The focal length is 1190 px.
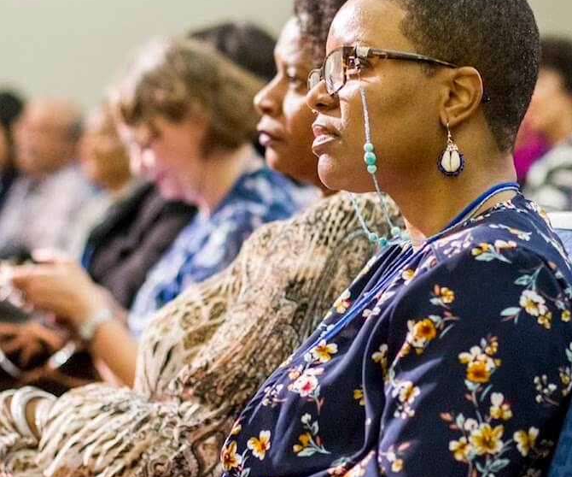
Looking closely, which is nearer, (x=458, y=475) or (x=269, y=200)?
(x=458, y=475)

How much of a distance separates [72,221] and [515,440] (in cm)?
441

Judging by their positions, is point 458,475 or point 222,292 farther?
point 222,292

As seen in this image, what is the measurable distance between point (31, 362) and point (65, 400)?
0.79 m

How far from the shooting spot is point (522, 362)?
118 centimetres

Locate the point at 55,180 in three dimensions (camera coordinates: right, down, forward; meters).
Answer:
(-1.10, -0.27, 5.66)

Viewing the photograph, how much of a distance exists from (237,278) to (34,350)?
0.87 meters

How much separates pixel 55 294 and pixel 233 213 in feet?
1.32

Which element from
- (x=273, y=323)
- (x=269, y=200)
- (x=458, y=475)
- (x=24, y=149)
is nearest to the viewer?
(x=458, y=475)

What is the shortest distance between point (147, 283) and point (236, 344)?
1.19 metres

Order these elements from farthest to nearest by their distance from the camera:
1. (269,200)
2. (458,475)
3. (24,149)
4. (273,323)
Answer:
(24,149), (269,200), (273,323), (458,475)

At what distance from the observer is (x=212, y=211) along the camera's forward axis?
2.64 meters

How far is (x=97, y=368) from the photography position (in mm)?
2449

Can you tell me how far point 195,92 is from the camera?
8.80 feet

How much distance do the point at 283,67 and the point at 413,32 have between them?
0.64 metres

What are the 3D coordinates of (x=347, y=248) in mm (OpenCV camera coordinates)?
(89, 14, 1730)

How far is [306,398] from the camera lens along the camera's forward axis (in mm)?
1326

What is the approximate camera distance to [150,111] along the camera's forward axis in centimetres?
272

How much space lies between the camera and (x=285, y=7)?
7342 millimetres

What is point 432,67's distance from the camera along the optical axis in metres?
1.35

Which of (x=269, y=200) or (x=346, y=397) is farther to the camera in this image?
(x=269, y=200)

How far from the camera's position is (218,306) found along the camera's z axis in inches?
73.7

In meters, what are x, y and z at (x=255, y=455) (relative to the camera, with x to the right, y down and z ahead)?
(-0.03, 0.25, 1.37)
